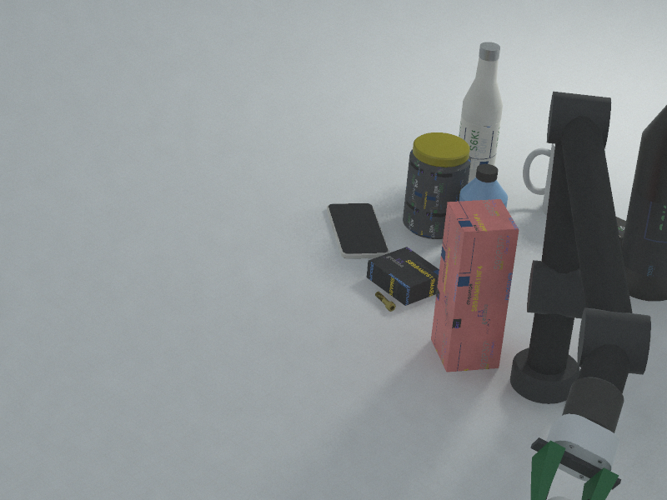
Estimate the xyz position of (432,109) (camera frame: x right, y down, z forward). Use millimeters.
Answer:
(162, -231, 2991)

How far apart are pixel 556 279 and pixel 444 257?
0.164m

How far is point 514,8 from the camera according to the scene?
3366mm

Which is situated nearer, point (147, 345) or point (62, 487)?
point (62, 487)

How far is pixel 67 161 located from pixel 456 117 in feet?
2.117

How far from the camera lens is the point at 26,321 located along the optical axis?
7.821ft

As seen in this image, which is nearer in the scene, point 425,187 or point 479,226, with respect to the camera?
point 479,226

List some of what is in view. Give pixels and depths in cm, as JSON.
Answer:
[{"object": "bottle", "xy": [483, 110], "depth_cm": 268.9}, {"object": "phone", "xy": [357, 231], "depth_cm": 262.4}]

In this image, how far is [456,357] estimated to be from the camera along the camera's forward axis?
2.343 m

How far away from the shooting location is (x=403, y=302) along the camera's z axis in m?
2.479

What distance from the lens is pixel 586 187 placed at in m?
2.141

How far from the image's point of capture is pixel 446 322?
2.339m

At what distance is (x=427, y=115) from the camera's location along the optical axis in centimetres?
297.1

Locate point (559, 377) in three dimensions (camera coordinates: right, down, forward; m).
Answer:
(0.286, 0.161, 2.301)

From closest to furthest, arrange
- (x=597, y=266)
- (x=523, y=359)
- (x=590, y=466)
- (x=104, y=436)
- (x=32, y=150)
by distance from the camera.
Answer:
1. (x=590, y=466)
2. (x=597, y=266)
3. (x=104, y=436)
4. (x=523, y=359)
5. (x=32, y=150)

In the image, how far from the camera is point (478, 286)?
229.1 cm

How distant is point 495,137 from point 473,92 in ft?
0.265

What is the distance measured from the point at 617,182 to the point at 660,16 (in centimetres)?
67.2
